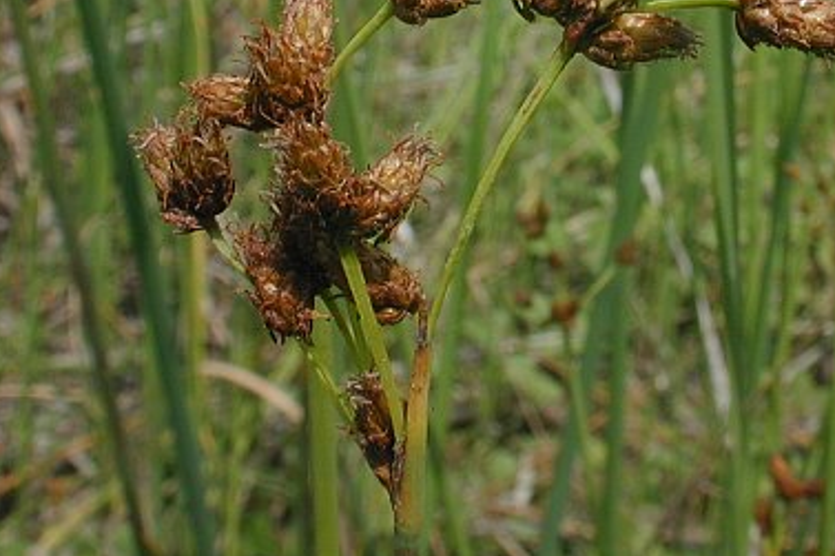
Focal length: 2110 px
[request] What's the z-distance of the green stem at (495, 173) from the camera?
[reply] approximately 14.9 cm
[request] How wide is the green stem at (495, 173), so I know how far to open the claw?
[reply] approximately 0.1 cm
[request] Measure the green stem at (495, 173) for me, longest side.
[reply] approximately 2.3 cm
